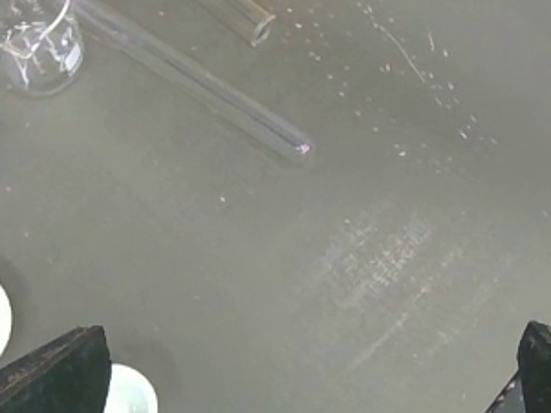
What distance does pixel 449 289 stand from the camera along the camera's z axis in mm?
410

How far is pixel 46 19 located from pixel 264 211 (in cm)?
16.4

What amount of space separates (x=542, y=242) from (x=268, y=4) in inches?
8.76

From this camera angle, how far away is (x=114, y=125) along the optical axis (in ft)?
1.374

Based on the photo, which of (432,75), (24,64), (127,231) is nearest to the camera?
(24,64)

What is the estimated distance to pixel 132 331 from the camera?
1.266 feet

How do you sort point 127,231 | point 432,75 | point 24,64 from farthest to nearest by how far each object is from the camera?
point 432,75 → point 127,231 → point 24,64

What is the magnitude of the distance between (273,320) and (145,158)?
118mm

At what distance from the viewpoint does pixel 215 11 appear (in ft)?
1.464

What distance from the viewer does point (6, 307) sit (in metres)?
0.362

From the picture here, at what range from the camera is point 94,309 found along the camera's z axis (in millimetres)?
387

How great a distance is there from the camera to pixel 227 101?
430 mm

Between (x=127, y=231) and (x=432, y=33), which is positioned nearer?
(x=127, y=231)

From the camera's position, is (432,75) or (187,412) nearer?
(187,412)

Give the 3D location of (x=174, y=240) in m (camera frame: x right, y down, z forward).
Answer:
(-0.056, 0.019, 0.403)

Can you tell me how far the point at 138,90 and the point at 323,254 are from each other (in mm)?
145

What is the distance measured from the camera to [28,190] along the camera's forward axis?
0.403 meters

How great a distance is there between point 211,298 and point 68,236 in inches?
3.37

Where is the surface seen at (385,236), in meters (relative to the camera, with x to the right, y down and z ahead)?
(0.064, 0.018, 0.415)

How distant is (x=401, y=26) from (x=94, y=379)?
1.207 ft

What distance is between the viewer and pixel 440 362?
39.7 centimetres

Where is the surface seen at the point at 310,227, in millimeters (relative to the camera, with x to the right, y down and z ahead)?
(20, 13, 413)

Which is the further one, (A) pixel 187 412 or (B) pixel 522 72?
(B) pixel 522 72
